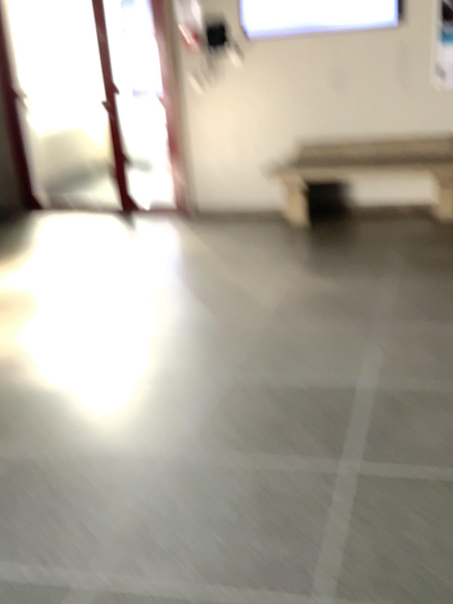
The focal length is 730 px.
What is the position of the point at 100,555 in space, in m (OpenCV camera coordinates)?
(-0.39, 0.79, 2.29)

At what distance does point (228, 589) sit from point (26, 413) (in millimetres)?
1545

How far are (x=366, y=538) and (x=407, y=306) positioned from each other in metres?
2.10

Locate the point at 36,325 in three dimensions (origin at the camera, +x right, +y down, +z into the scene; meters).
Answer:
(-1.12, 0.14, 4.37)

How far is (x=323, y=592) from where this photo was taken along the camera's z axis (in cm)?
202

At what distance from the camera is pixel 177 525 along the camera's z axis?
2391 millimetres

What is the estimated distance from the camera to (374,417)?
2.93 m

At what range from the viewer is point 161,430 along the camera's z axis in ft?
9.88

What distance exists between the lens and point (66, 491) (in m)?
2.66

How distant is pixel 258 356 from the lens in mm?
3626

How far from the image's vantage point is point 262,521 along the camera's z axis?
2359mm

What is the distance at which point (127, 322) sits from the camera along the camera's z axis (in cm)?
427

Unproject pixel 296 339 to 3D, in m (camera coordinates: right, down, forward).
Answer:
(0.36, 0.20, 3.78)

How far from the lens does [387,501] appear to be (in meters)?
2.39

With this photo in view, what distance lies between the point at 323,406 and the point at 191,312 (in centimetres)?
146
